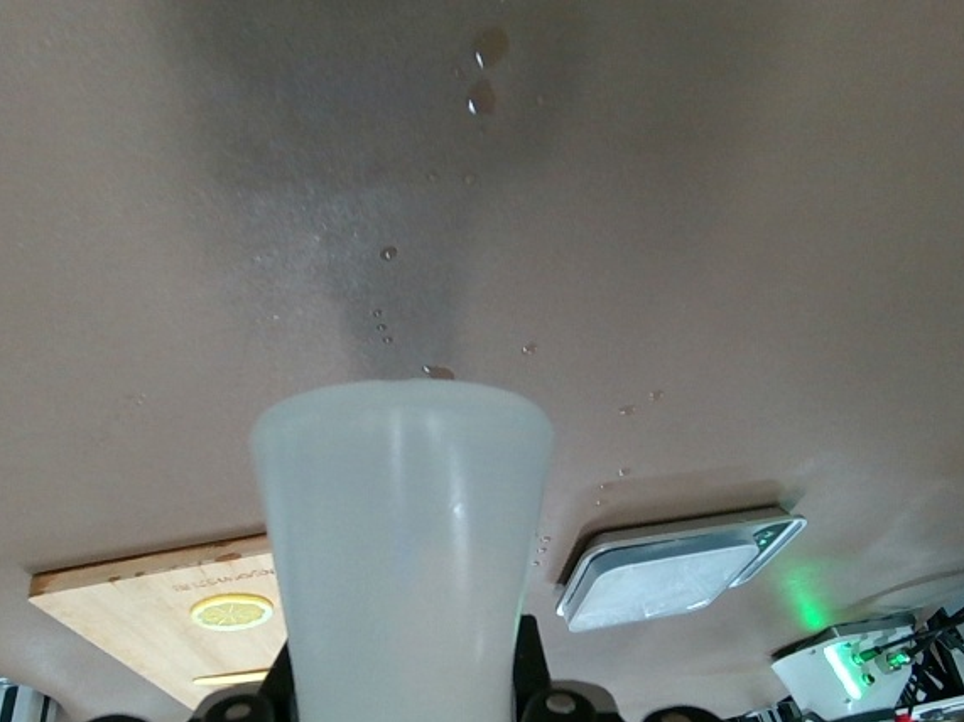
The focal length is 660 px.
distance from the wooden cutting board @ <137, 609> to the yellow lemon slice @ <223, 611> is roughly 58 mm
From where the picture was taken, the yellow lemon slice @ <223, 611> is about 480 mm away.
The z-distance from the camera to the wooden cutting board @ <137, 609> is 456 mm.
